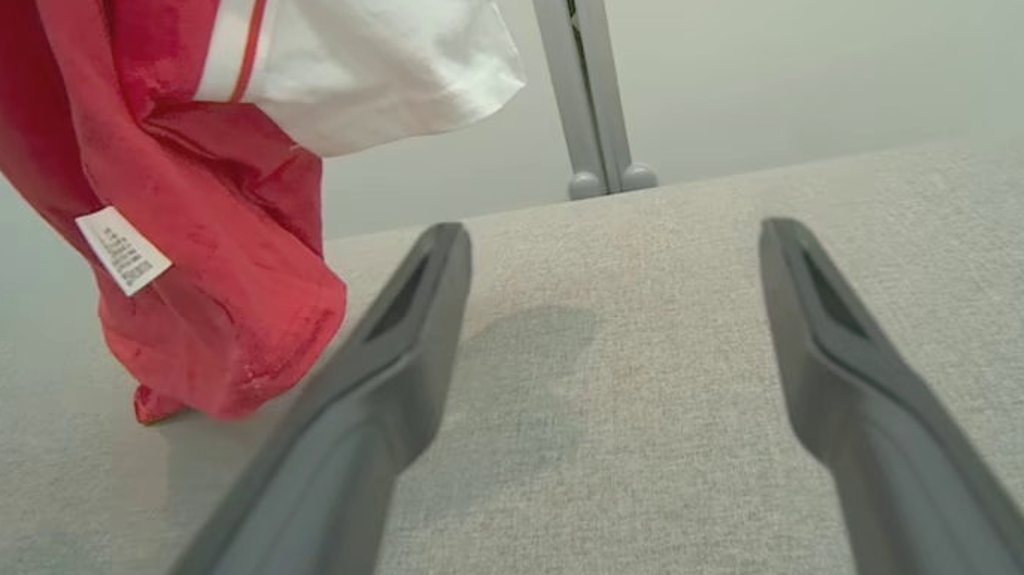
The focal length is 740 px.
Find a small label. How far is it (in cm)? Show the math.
Pixel: (125, 249)
Edges: (98, 212), (150, 282)
Apparent size = sqrt((150 - 98)**2 + (282 - 212)**2) = 87 px
Physical size ~ 2.7 cm
Depth = focal length * physical size / apparent size = 740 * 2.7 / 87 = 23.0 cm
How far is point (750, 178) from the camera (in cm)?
50.7
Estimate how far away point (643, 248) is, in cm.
43.7
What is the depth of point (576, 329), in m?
0.367
